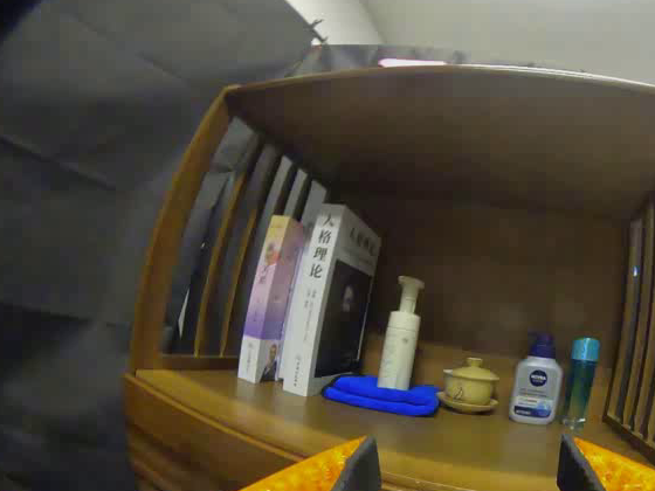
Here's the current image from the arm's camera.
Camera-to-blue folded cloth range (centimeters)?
41.6
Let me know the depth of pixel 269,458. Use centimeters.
25.5
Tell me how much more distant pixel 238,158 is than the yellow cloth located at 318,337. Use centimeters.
not in the image
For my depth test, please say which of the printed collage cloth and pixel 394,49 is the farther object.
not in the image
